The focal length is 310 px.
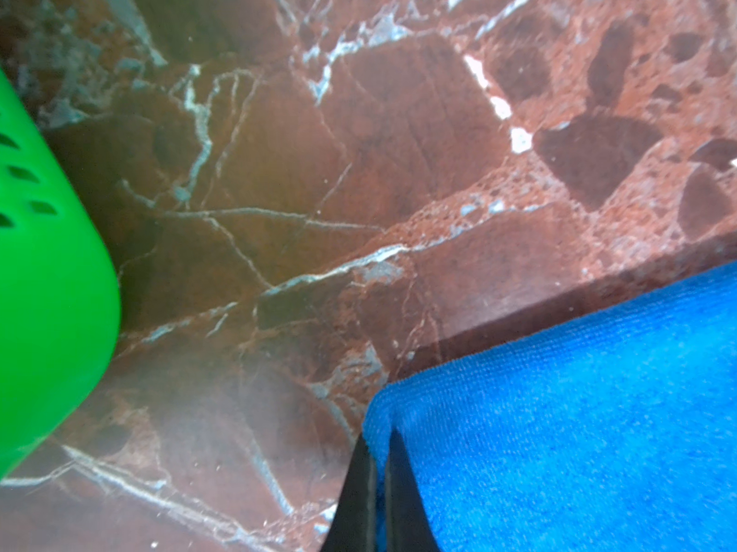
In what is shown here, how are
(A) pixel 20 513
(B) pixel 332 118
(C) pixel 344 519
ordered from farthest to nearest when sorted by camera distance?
1. (A) pixel 20 513
2. (B) pixel 332 118
3. (C) pixel 344 519

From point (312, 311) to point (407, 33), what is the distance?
75mm

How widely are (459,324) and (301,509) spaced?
0.078 meters

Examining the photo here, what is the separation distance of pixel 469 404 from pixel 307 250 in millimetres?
63

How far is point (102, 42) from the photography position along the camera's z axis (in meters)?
0.085

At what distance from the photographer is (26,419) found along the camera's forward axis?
0.223 ft

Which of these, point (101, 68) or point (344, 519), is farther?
point (101, 68)

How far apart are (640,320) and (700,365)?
2.3cm

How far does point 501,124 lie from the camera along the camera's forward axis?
8.1 centimetres

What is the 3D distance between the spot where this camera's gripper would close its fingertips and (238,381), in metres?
0.049

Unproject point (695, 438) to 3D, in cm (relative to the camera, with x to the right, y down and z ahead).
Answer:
(9.8, 4.6, 8.8)

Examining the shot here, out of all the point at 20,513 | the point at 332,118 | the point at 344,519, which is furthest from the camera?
the point at 20,513

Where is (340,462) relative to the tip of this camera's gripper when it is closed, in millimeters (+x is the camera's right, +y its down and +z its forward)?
(-13, 5, 6)

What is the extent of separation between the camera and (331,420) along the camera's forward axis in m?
0.098

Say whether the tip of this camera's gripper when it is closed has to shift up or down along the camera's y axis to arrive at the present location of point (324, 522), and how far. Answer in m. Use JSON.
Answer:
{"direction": "down", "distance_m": 0.026}

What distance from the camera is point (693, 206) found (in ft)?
0.265

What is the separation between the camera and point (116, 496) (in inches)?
4.25

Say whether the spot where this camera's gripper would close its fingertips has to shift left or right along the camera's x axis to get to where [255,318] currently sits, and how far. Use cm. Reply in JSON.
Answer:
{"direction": "left", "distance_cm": 3.8}

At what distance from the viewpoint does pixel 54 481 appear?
0.108 m

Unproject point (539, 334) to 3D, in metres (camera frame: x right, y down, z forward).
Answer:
(0.050, 0.016, 0.088)

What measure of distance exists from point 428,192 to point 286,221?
0.040 m

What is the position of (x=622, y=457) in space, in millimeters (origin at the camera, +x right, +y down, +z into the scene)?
(77, 51, 90)

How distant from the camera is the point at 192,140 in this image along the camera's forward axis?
3.44 inches

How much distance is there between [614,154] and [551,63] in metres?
0.028

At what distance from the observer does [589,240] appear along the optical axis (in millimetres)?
84

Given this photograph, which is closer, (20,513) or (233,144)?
(233,144)

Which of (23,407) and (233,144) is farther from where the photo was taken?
(233,144)
